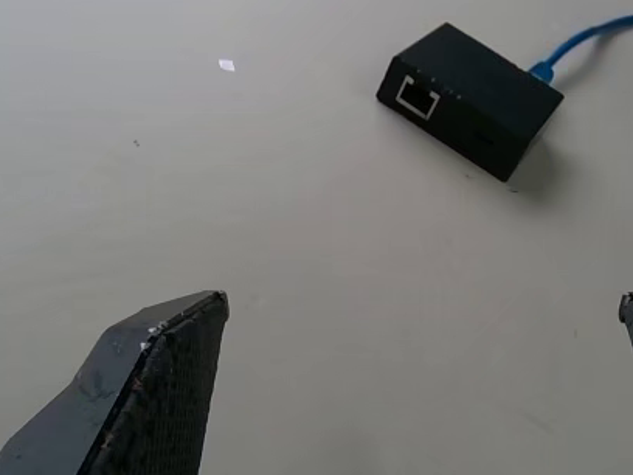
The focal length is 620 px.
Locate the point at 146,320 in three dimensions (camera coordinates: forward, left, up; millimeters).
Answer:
(83, 22, -11)

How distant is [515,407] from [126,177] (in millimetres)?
124

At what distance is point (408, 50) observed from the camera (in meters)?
0.230

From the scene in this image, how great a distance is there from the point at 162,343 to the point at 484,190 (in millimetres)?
166

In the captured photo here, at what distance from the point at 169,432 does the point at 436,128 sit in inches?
7.01

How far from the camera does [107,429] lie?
2.46 inches

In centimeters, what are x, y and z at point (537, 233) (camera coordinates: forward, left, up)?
(21.0, -7.8, 0.1)

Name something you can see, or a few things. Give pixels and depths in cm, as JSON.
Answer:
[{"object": "box", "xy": [418, 93], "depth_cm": 22.6}]

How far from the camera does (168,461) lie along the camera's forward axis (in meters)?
0.075

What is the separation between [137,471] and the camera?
0.067 metres

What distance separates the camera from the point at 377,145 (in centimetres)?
21.8

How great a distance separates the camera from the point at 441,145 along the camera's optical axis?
0.227 m

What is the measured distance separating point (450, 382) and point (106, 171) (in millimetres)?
112

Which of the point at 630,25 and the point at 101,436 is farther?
the point at 630,25

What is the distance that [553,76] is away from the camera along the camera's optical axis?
0.272 metres

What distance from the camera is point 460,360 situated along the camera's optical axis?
161 millimetres
